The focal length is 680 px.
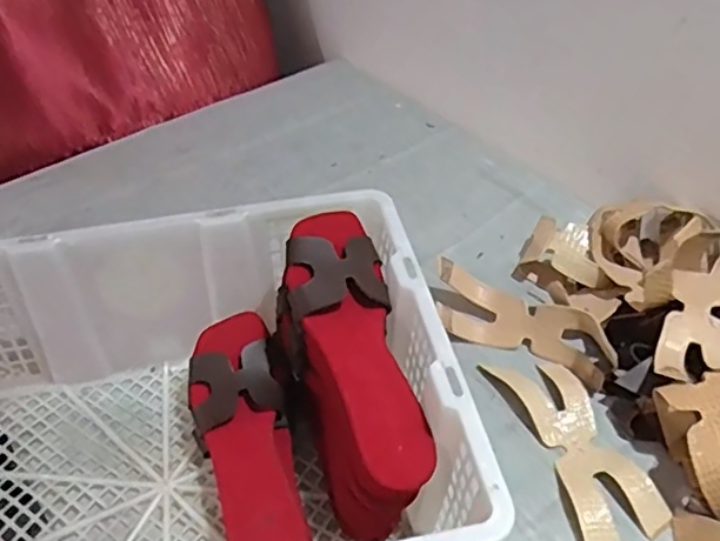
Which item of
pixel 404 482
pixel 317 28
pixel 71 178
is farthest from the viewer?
pixel 317 28

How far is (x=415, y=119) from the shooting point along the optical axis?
0.98m

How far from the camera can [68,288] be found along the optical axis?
619 millimetres

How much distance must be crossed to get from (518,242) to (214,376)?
1.329ft

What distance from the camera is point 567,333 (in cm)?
70.2

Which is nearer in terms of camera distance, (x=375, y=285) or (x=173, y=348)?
(x=375, y=285)

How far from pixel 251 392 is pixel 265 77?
0.68m

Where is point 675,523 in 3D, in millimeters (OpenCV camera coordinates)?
(256, 206, 555)

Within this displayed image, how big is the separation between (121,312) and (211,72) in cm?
52.8

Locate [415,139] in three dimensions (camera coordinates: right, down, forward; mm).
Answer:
(78, -184, 958)

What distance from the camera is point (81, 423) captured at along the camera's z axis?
64.2cm

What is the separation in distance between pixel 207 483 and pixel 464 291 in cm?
31.5

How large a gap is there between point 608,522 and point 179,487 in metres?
0.36

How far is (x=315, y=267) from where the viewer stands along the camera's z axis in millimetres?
561

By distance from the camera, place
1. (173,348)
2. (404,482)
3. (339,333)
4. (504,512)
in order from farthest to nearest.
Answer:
(173,348)
(339,333)
(404,482)
(504,512)

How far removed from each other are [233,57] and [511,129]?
452 mm

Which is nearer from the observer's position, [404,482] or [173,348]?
[404,482]

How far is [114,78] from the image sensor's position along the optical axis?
0.98 m

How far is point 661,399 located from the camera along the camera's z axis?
597 mm

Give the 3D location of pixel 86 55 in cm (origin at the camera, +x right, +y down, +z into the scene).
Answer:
(-38.5, -30.3, 96.3)

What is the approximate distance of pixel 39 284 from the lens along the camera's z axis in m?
0.60

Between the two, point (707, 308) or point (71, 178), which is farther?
point (71, 178)

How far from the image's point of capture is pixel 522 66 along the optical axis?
910 millimetres
